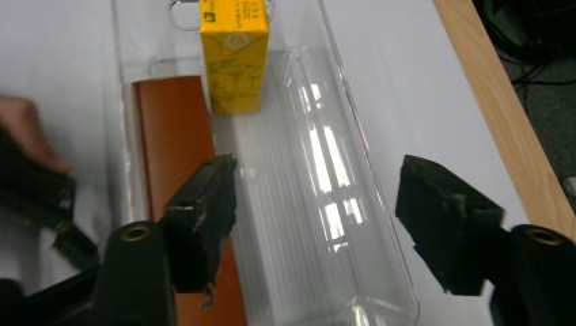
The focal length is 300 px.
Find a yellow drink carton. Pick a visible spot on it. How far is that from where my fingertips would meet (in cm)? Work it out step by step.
Where the fingertips would meet: at (310, 179), depth ≈ 11.2 cm
Yellow drink carton: at (234, 30), depth ≈ 17.2 cm
Forward = object depth - fingertip depth = 17.2 - 11.2 = 6.0 cm
Right of the fingertips ≈ -4.0 cm
Down from the fingertips ≈ -8.3 cm
Distance = sqrt(forward^2 + right^2 + down^2) = sqrt(6.0^2 + (-4.0)^2 + (-8.3)^2) = 11.0 cm
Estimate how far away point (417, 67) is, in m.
0.335
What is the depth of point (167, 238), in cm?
6.9
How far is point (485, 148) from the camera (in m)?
0.316
